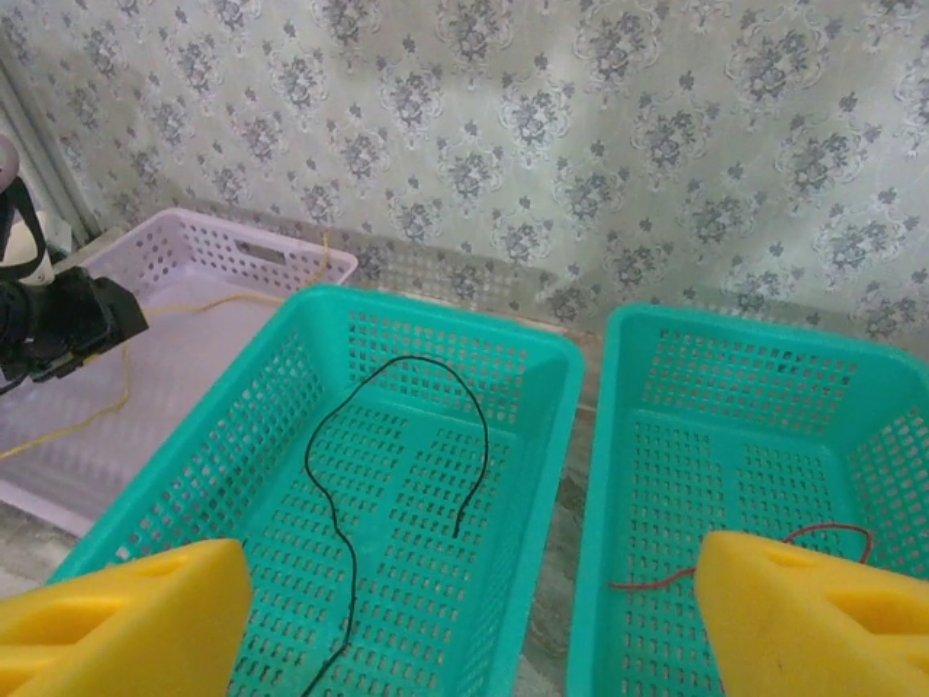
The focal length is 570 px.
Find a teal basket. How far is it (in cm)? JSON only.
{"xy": [443, 598], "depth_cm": 41.2}
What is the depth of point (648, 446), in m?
0.52
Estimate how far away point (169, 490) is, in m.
0.38
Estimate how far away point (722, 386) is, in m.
0.52
